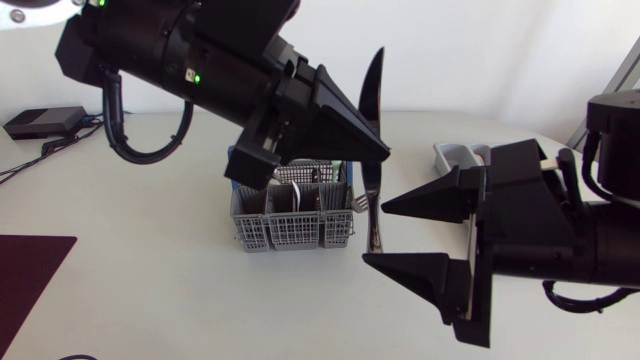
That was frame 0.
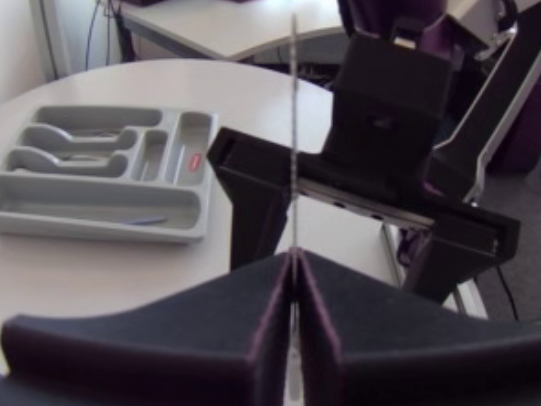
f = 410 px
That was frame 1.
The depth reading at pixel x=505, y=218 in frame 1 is eighteen centimetres.
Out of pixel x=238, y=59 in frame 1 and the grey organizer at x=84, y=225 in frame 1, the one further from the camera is pixel x=238, y=59 in frame 1.
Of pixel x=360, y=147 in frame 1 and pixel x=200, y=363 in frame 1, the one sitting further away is pixel x=360, y=147 in frame 1.
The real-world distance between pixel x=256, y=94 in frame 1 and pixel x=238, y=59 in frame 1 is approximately twenty-one centimetres.
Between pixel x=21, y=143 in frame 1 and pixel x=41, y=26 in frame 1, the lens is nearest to pixel x=21, y=143 in frame 1.
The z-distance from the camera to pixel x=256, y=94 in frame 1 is eighty-three centimetres.
